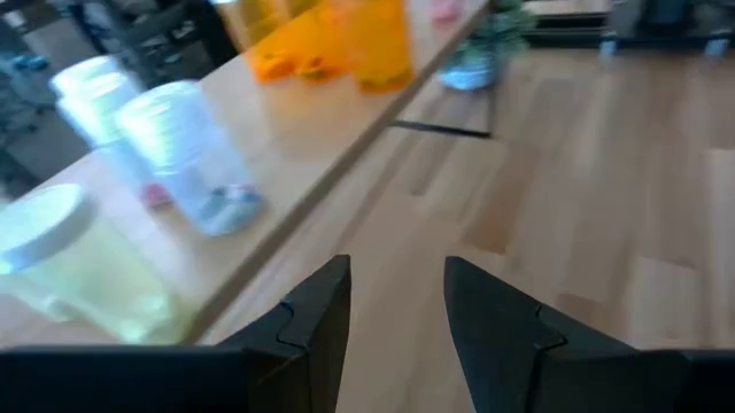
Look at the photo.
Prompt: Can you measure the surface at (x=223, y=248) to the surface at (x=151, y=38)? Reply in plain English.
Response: Estimated: 360.9 centimetres.

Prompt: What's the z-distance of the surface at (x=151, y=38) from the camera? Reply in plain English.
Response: The surface at (x=151, y=38) sits about 300.5 centimetres away.

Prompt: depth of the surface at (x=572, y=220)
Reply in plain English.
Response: Approximately 31.0 centimetres.

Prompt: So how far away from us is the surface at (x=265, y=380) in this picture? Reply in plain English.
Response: Estimated at 3.9 centimetres.

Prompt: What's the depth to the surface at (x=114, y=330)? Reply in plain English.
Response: About 13.1 centimetres.

